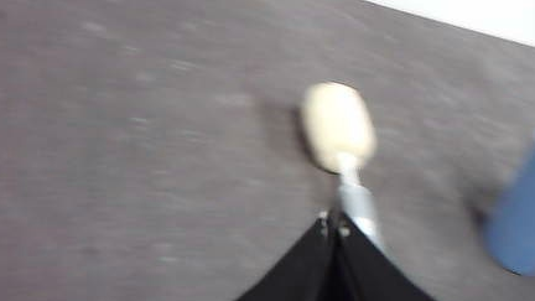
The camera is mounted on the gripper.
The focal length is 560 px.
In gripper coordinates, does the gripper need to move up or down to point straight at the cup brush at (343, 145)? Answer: down
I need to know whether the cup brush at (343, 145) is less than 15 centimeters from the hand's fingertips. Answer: no
